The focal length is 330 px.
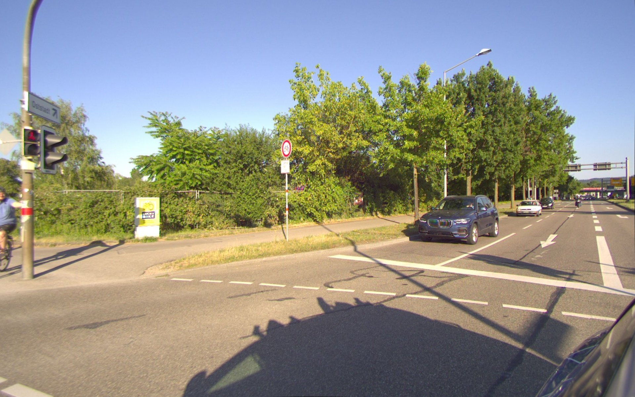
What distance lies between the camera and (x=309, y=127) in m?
16.4

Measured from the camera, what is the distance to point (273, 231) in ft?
48.6

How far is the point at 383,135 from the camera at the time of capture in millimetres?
16790

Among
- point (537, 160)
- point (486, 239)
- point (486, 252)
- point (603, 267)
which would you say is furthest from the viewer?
point (537, 160)

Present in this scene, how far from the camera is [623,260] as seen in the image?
774 centimetres

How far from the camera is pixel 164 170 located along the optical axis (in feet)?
52.1

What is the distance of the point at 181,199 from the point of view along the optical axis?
1571 centimetres

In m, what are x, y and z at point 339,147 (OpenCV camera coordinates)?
(1.57, -2.74, 19.83)

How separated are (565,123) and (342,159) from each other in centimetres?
3116

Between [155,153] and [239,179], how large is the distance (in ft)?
15.3

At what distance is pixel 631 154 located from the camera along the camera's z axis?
51826 mm

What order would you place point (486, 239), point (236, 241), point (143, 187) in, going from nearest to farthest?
point (236, 241)
point (486, 239)
point (143, 187)

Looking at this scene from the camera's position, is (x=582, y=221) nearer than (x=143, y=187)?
No

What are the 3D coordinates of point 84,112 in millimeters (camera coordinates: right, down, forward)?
(-24139, -8345, 34691)

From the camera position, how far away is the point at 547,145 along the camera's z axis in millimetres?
39958

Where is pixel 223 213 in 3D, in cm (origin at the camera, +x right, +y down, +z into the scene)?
(-460, 91, 1674)

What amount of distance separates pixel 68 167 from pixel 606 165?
75.9 metres

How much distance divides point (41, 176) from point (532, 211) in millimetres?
47665

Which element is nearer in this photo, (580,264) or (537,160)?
(580,264)

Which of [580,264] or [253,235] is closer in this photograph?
[580,264]

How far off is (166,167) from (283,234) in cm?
718

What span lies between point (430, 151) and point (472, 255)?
10.1m

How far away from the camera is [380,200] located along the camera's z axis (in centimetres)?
2444
